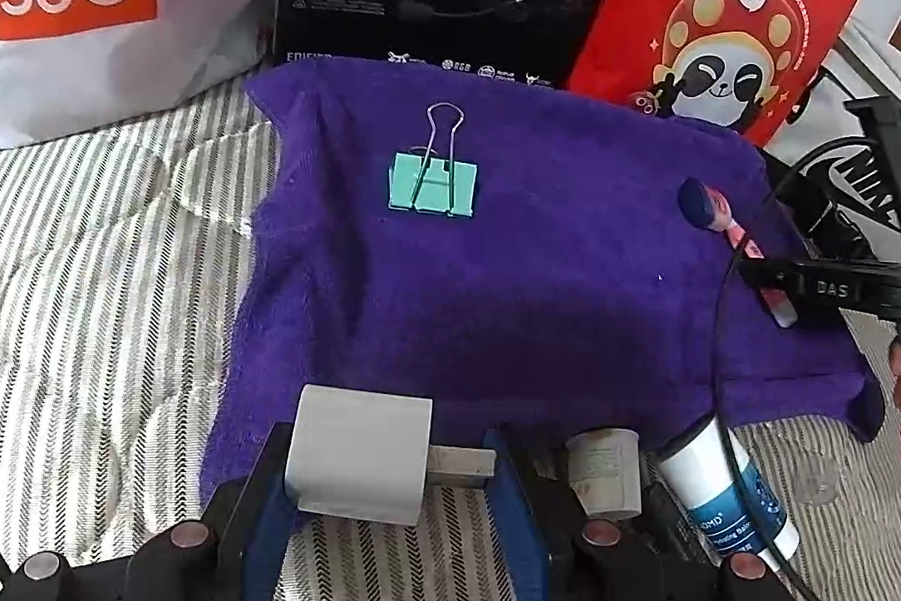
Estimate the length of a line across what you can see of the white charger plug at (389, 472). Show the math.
Physical size: about 2.7 cm
Endpoints: (383, 522), (399, 395)
Size in pixels = sqrt((399 - 383)^2 + (522 - 395)^2) = 128 px
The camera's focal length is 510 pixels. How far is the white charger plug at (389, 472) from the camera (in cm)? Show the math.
Distance from the camera = focal length * physical size / size in pixels = 510 * 2.7 / 128 = 10.8 cm
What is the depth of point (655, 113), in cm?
33.3
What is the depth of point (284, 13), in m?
0.27
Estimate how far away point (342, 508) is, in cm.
10.0
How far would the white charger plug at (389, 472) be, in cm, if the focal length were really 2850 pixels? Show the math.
Distance from the camera = focal length * physical size / size in pixels = 2850 * 2.7 / 128 = 60.1 cm
